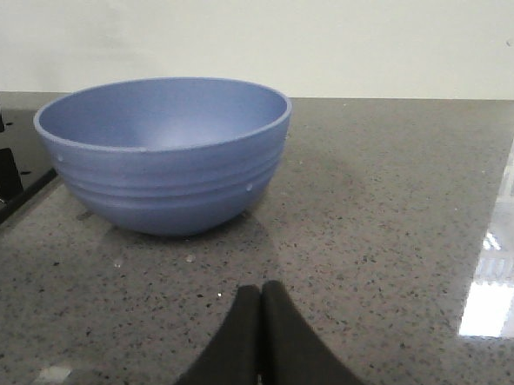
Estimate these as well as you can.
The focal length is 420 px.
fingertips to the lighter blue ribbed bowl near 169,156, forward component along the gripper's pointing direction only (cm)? 9.4 cm
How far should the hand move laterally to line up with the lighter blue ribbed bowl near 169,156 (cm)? left: 4.3 cm
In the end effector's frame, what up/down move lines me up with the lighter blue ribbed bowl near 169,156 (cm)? up: 2.0 cm
